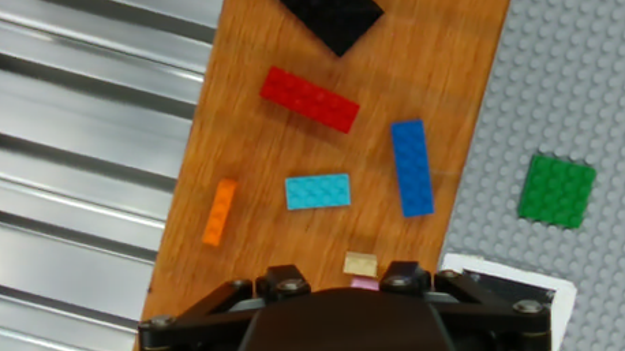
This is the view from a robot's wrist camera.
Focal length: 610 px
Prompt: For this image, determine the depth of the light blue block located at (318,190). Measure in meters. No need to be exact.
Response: 0.31

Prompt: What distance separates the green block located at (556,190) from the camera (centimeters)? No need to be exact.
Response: 31

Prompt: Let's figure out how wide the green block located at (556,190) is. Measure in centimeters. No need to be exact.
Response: 3

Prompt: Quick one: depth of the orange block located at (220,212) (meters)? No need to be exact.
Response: 0.31

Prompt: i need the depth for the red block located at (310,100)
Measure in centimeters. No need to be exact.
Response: 30

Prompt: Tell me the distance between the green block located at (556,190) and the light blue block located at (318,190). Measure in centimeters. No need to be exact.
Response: 12

